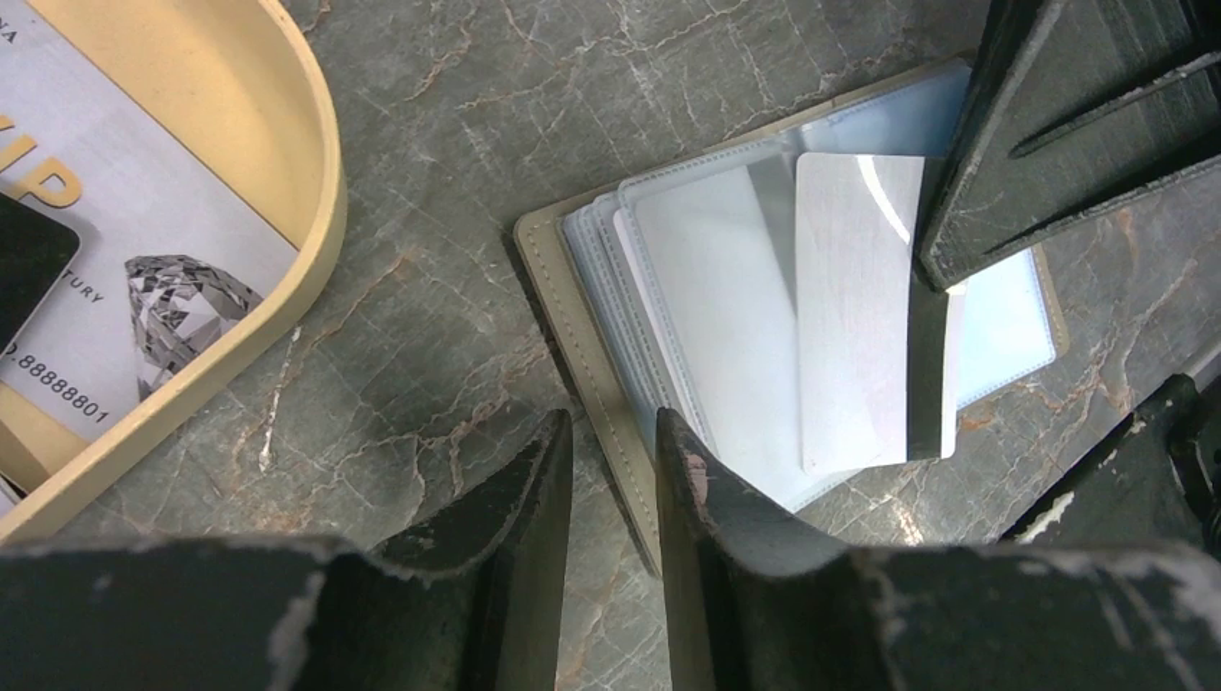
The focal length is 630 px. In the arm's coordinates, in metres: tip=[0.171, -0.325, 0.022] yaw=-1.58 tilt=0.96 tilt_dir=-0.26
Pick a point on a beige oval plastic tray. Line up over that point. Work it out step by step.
Beige oval plastic tray: at (209, 61)
Where the gripper would land: (602, 422)
Error right in the picture ≈ -0.086 m
Error up in the picture ≈ 0.078 m
Picture right, in the arm's axes = (cos(yaw), sin(yaw)) = (cos(-1.58), sin(-1.58)) = (-0.009, -1.000)
Picture up, in the arm's axes = (-sin(yaw), cos(yaw)) = (1.000, -0.009)
Move = error right × picture right + error up × picture up = -0.086 × (-0.009, -1.000) + 0.078 × (1.000, -0.009) = (0.079, 0.085) m
Goal = tip + move = (0.171, -0.325) + (0.079, 0.085) = (0.250, -0.240) m
Distance to move = √(0.079² + 0.085²) = 0.116 m
Lined up before moving (within 0.02 m)? 0.116 ≥ 0.02, so no
